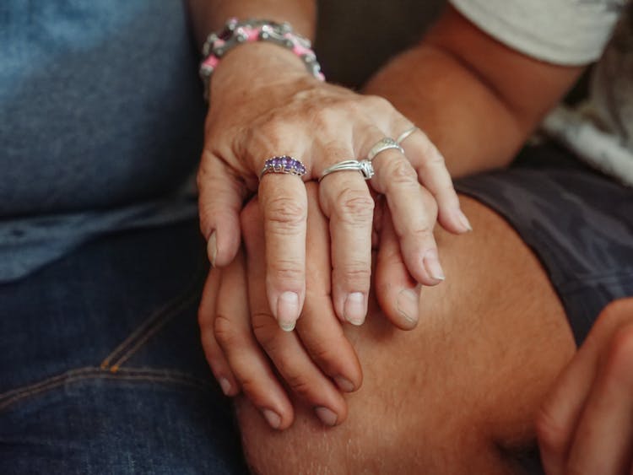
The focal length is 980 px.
Width across the beaded bracelet, please.
Answer: 0.060 meters
What is the real-world size of the silver band ring at (351, 167) at its longest?
Answer: 0.022 meters
Please give distance of the beaded bracelet at (253, 35) from the silver band ring at (351, 167).
Answer: 0.143 meters
Need to know the nearer one: the beaded bracelet or the silver band ring at (351, 167).
Answer: The silver band ring
